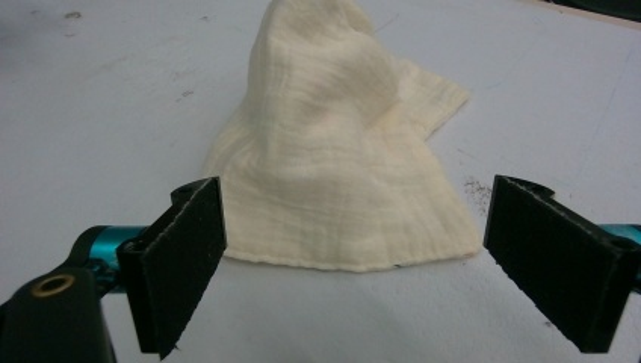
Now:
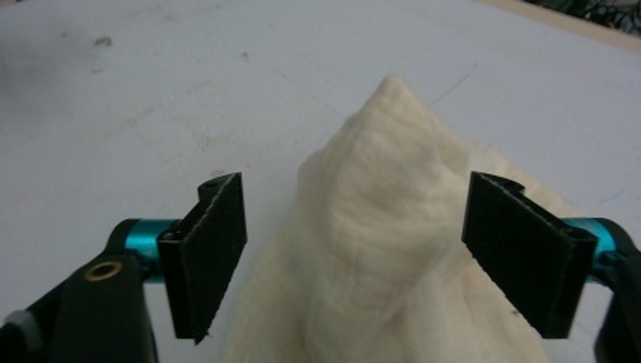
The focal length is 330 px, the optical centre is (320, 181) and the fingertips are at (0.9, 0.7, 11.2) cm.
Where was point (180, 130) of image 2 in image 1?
[153, 69]
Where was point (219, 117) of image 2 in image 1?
[186, 59]
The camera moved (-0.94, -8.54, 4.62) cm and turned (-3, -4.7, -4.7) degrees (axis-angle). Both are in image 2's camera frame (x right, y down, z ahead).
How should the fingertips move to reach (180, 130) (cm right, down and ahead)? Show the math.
In image 1: (153, 69)
Lens distortion: small
With the camera's turn undone = (153, 69) rotated by (3, 4.7, 4.7) degrees = (193, 42)
Shift in y = 42 - 130 = -88 px
Pixels from centre = 42 - 181 = -139 px
Depth = (focal length × move down - pixels from centre × move ahead) / shift = (330 × (-8.54) - (-139) × 4.62) / (-88) = (-2818.2 - (-642.18)) / (-88) = -2176.02 / (-88) = 24.7 cm
Right of the camera = (x - centre x) × depth / focal length = (180 - 320) × 24.7 / 330 = -10.5 cm
Down from the camera = (y - centre y) × depth / focal length = (130 - 181) × 24.7 / 330 = -3.8 cm
Offset = (right, down, depth) - fingertips = (-10.5, -3.8, 24.7) - (0.9, 0.7, 11.2) = (-11.4, -4.5, 13.5) cm
Between the fingers? no
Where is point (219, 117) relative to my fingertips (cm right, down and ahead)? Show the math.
In image 1: (186, 59)
Lens distortion: small
With the camera's turn undone = (186, 59) rotated by (3, 4.7, 4.7) degrees = (225, 33)
Shift in y = 33 - 117 = -84 px
Pixels from centre = 33 - 181 = -148 px
Depth = (focal length × move down - pixels from centre × move ahead) / shift = (330 × (-8.54) - (-148) × 4.62) / (-84) = (-2818.2 - (-683.76)) / (-84) = -2134.44 / (-84) = 25.4 cm
Right of the camera = (x - centre x) × depth / focal length = (219 - 320) × 25.4 / 330 = -7.8 cm
Down from the camera = (y - centre y) × depth / focal length = (117 - 181) × 25.4 / 330 = -4.9 cm
Offset = (right, down, depth) - fingertips = (-7.8, -4.9, 25.4) - (0.9, 0.7, 11.2) = (-8.7, -5.6, 14.2) cm
Between the fingers? no
